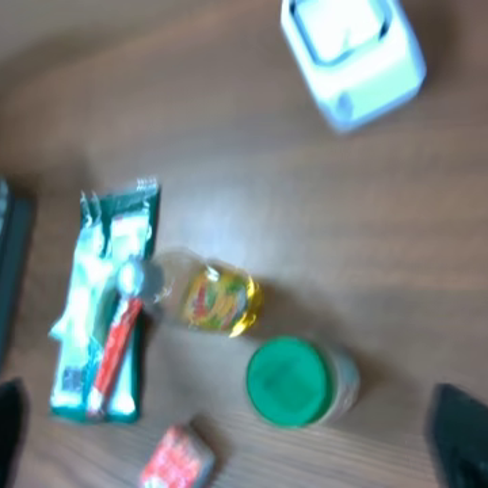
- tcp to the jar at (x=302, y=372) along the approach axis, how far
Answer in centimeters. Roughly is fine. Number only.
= 18
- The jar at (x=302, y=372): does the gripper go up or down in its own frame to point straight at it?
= down
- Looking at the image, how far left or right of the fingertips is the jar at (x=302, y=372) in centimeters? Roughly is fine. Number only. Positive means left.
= -5
